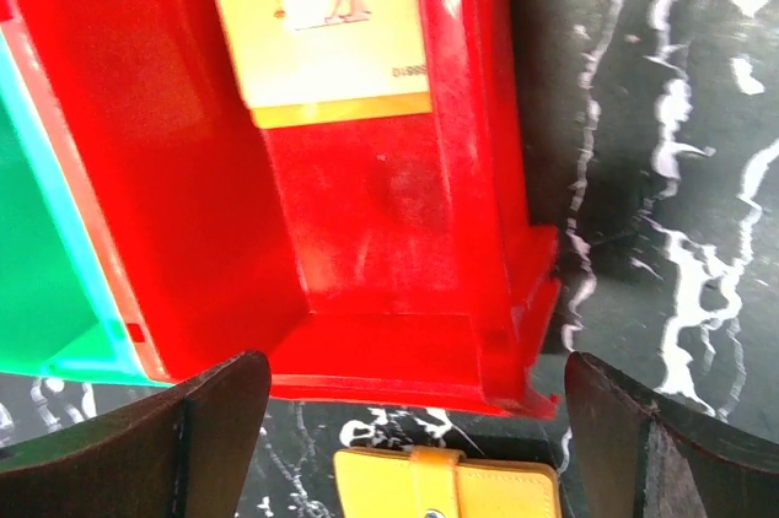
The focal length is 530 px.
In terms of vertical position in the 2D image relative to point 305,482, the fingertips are further up.
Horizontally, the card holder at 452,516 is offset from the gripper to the right.
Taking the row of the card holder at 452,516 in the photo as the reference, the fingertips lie above it.
